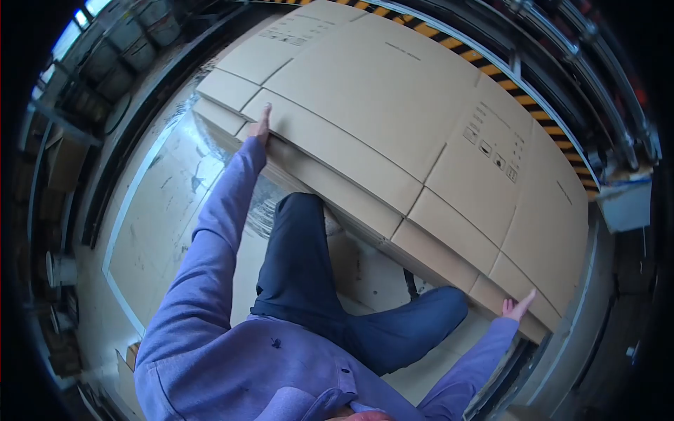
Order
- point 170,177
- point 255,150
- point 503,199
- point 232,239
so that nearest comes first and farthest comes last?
point 232,239 → point 255,150 → point 503,199 → point 170,177

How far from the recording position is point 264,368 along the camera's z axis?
17.4cm

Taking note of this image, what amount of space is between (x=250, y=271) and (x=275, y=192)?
31.8cm

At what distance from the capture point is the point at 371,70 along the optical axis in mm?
550

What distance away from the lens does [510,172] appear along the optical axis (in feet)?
1.648

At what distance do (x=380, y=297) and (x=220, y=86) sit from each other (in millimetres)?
952

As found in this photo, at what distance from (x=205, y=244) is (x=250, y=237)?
1.744ft

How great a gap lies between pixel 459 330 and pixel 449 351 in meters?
0.119

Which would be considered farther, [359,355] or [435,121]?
[435,121]

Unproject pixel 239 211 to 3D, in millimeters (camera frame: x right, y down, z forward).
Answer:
(-174, -4, 350)

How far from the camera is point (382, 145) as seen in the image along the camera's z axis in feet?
1.675

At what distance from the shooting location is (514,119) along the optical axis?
54.4 centimetres

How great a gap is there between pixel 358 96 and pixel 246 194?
0.398 m

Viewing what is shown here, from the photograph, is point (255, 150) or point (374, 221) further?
point (374, 221)

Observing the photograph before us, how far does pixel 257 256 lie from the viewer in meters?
0.740

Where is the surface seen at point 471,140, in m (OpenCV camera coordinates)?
(0.385, -0.213, 0.512)

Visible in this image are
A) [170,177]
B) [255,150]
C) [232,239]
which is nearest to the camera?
[232,239]

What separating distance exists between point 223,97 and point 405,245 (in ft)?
2.332

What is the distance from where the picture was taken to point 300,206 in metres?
0.560

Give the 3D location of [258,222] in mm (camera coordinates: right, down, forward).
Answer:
(-306, 33, 778)

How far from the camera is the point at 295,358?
217 millimetres

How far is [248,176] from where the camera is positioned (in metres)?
0.389
